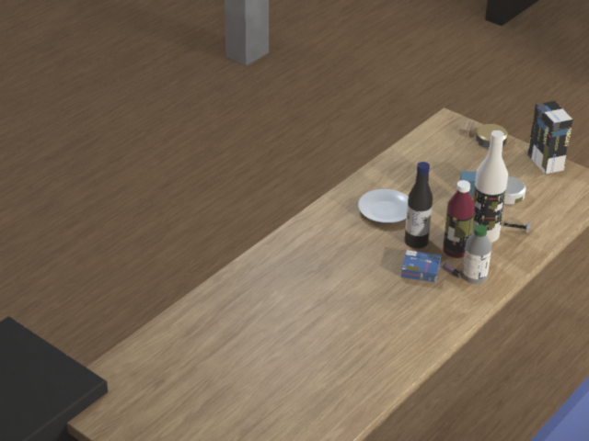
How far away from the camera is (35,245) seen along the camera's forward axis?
4.39 metres

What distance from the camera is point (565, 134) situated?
3235 millimetres

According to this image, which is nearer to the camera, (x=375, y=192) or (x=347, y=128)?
(x=375, y=192)

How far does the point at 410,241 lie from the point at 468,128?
21.42 inches

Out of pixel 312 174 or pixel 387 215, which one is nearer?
pixel 387 215

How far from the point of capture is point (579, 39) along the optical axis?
562.1 cm

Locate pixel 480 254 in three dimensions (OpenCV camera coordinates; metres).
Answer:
(0.437, 0.081, 2.879)

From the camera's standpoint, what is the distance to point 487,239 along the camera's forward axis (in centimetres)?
287.7

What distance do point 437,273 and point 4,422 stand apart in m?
1.07

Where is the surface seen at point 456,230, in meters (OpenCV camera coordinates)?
(0.389, 0.023, 2.959)

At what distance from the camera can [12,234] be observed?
4.44 meters

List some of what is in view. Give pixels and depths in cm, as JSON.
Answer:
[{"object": "plate", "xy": [384, 205], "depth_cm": 317.0}]

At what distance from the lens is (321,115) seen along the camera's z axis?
5.09 meters

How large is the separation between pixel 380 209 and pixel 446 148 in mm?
348

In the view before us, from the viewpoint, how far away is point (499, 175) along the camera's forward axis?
2943mm

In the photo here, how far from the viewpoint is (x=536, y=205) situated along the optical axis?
3.19 meters

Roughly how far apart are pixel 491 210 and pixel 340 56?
2592mm

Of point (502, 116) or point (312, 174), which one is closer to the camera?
point (312, 174)
